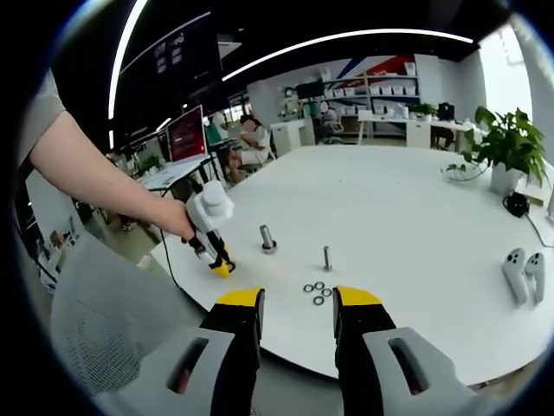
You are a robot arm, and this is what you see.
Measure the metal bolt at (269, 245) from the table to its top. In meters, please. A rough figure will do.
around 0.07 meters
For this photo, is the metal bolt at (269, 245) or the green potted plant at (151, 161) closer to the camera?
the metal bolt
